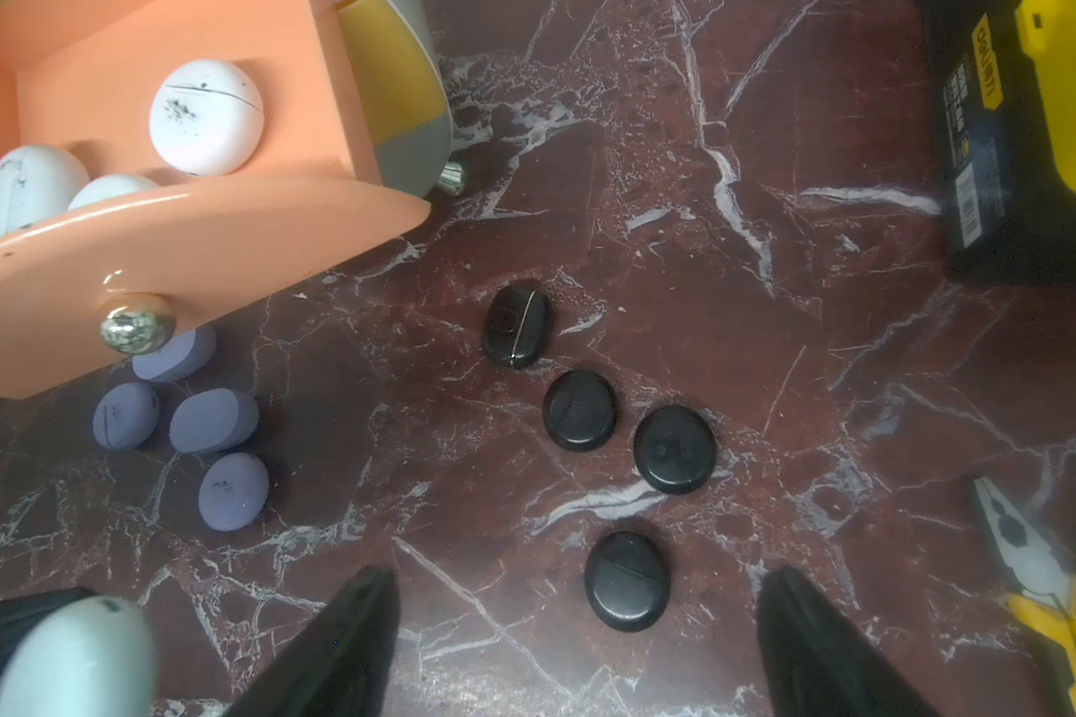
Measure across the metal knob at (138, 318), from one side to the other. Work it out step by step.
Real size ≈ 2.1 cm
Edge pixels: (138, 294), (138, 354)
Size in the image = 354 − 294 = 60 px
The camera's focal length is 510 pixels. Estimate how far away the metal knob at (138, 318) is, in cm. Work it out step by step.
Distance from the camera = focal length × real size ÷ size in the image = 510 × 2.1 ÷ 60 = 17.9 cm
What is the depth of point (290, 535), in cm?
35.8
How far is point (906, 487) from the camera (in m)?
0.29
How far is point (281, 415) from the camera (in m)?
0.39
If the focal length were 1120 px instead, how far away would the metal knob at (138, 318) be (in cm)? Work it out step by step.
Distance from the camera = focal length × real size ÷ size in the image = 1120 × 2.1 ÷ 60 = 39.2 cm
